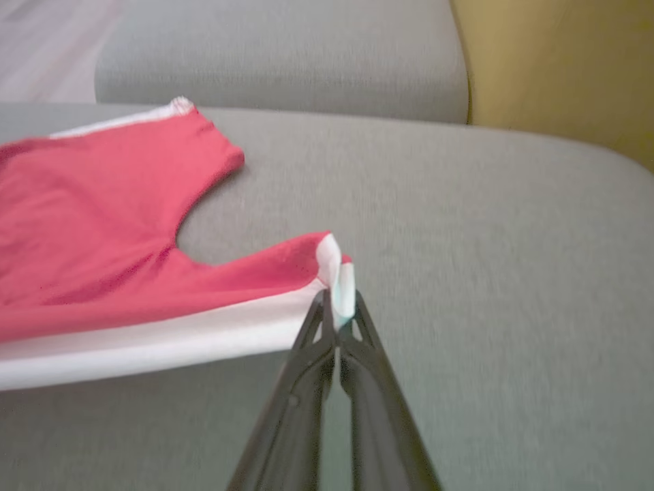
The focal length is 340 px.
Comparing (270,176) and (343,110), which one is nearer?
(270,176)

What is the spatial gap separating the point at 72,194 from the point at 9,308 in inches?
3.91

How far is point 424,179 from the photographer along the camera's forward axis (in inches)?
12.39

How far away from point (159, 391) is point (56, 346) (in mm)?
61

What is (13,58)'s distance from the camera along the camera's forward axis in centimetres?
123.8

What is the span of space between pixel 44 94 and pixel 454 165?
133.5cm

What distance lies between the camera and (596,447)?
0.18 meters

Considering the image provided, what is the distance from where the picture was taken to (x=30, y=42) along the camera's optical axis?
1308 mm

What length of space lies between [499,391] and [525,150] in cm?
26.6

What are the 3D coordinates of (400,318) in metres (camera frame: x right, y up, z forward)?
(0.050, -0.050, 0.227)

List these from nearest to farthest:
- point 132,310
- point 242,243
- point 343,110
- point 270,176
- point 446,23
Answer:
point 132,310 → point 242,243 → point 270,176 → point 343,110 → point 446,23

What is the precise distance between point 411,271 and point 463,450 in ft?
0.40

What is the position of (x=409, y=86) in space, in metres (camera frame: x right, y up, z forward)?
(0.116, 0.223, 0.491)

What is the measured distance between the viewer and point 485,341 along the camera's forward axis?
22.0 cm

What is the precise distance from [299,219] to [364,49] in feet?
1.18

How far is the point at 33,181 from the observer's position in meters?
0.27

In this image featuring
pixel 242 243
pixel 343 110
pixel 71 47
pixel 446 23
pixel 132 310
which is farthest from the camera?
pixel 71 47

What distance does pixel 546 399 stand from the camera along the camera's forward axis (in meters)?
0.20

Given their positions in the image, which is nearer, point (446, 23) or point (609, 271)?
point (609, 271)

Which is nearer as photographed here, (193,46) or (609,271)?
(609,271)

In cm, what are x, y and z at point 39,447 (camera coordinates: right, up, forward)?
(-16.3, -11.3, 17.9)

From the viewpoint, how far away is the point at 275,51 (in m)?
0.50

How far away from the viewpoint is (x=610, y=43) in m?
0.35
